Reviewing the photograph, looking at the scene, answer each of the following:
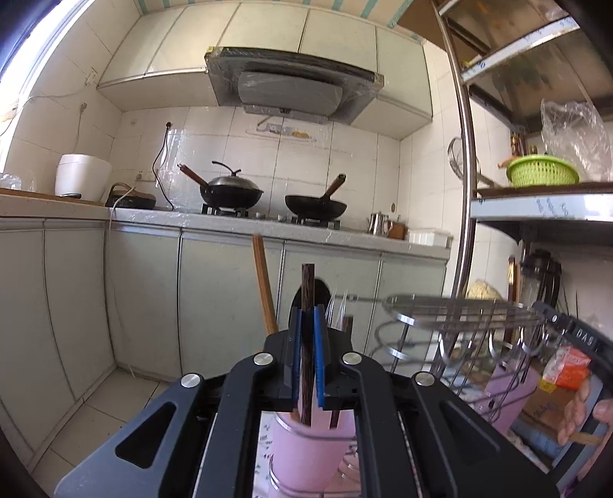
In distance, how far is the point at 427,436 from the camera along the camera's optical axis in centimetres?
4.5

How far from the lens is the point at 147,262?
766 millimetres

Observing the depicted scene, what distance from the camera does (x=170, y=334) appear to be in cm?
80.4

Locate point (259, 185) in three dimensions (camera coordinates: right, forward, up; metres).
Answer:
(-0.290, 1.368, 0.403)

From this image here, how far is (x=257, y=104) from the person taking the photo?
1268 millimetres

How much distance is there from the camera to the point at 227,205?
1070 millimetres

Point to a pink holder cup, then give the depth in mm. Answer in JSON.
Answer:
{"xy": [306, 448], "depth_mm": 113}

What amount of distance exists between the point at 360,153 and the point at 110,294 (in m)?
1.643

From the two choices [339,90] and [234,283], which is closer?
[234,283]

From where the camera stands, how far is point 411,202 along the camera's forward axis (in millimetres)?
1354

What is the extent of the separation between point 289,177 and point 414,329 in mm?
1106

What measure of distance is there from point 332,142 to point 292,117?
0.315 metres

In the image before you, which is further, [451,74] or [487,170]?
[451,74]

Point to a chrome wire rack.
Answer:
(459, 310)

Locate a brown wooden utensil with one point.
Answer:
(264,284)

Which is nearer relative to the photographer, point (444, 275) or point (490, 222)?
point (490, 222)

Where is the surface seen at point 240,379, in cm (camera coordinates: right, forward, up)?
(-2.3, 6.8, -4.2)

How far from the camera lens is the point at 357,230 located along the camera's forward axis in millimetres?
1497

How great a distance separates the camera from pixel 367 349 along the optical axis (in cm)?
96.2

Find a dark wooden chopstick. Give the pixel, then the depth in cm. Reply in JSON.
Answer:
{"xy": [308, 284], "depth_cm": 12.3}

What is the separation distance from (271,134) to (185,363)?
1361mm
